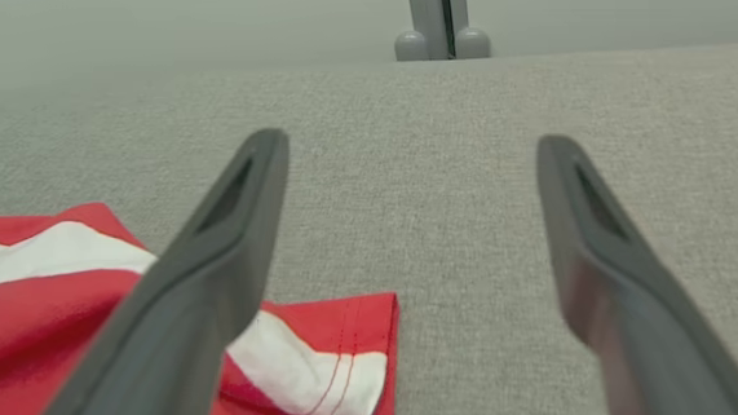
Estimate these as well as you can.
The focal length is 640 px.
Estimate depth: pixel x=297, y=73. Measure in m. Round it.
Approximately 0.45 m.
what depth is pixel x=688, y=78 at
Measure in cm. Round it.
Approximately 35 cm.
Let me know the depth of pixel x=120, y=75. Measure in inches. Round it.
Approximately 33 in.
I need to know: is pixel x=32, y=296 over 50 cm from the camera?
No.
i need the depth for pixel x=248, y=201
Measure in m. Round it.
Approximately 0.09 m.
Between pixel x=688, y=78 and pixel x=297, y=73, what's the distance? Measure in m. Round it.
Approximately 0.26 m.
